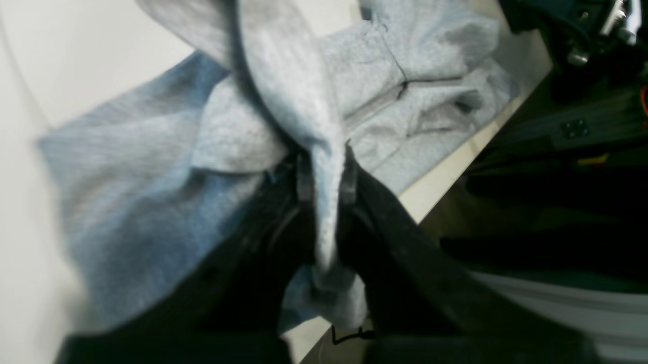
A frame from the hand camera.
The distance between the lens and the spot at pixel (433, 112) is 281 millimeters.
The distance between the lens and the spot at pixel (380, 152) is 246 millimeters.
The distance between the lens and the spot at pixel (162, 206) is 159 millimeters.
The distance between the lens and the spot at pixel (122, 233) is 151 millimeters.
